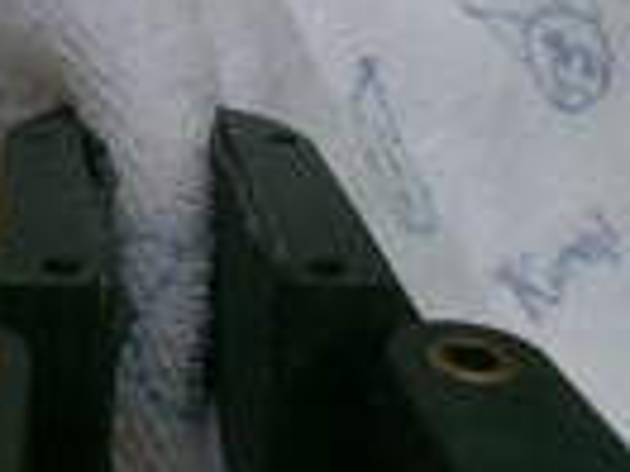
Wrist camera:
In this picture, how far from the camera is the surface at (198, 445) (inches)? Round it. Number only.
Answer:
4
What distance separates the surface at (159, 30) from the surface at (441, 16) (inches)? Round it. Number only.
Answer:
3
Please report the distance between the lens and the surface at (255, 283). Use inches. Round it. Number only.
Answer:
3
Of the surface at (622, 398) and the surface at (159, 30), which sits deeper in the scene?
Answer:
surface at (622, 398)
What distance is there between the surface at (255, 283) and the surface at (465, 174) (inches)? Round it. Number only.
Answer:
3
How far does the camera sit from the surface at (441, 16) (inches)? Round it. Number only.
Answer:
6
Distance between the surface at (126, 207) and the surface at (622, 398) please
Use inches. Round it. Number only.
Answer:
3
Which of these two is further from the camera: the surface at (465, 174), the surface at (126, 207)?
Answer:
surface at (465, 174)
